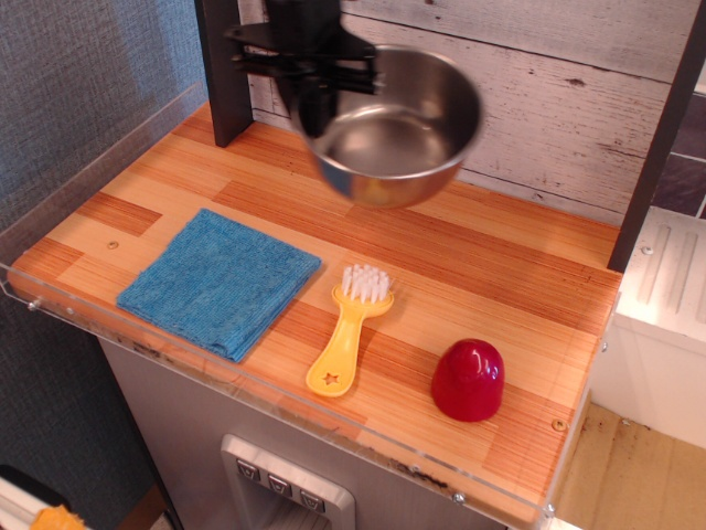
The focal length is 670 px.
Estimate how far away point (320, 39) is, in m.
0.413
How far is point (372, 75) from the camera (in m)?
0.415
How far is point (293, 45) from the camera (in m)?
0.409
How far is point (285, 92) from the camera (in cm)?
43.9
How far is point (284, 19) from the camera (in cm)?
39.6
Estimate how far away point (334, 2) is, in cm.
41.8
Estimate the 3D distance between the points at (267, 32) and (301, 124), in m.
0.064
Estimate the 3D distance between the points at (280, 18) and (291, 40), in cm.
1.5
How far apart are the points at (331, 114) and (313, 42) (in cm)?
6.4
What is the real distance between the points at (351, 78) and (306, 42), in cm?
3.6
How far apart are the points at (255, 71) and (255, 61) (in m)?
0.008
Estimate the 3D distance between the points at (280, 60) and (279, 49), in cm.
1.5
